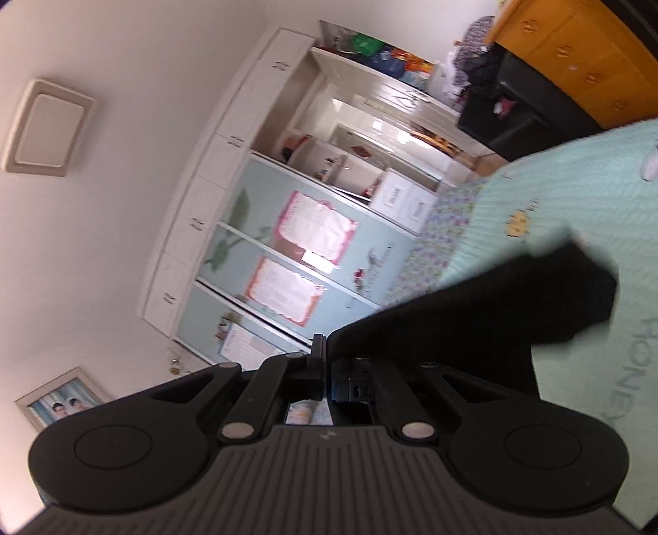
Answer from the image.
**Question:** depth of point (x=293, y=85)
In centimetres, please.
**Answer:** Point (x=293, y=85) is at a depth of 272.1 cm.

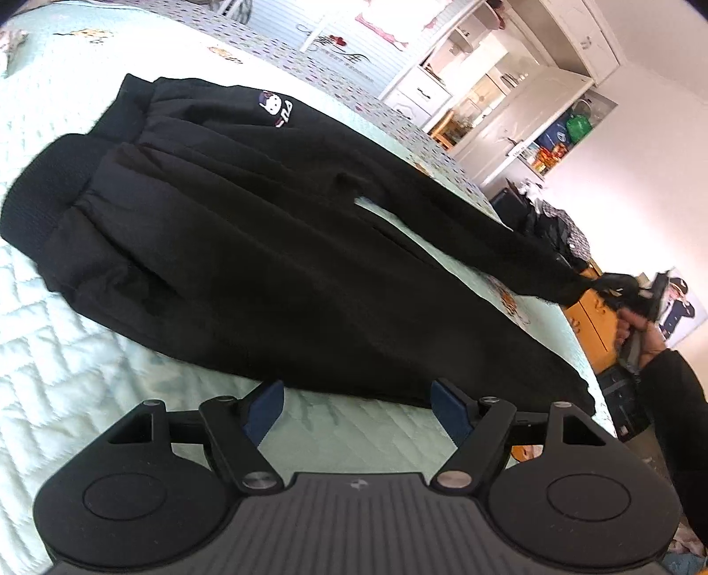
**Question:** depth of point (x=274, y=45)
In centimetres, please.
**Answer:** Point (x=274, y=45) is at a depth of 94.9 cm.

